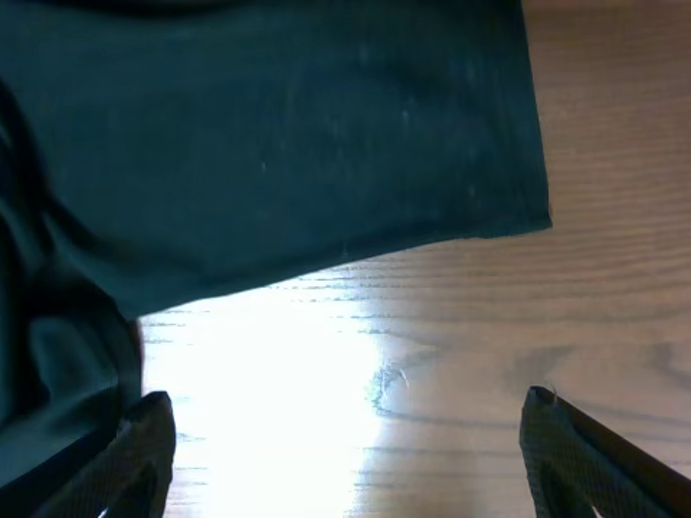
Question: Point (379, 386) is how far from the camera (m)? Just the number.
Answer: 0.279

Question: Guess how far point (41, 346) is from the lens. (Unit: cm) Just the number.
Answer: 26.3

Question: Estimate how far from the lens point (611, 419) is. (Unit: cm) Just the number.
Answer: 28.5

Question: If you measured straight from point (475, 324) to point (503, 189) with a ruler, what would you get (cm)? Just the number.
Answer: 7.8

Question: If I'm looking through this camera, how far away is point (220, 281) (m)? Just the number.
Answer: 0.261

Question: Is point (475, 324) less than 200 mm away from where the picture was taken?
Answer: no

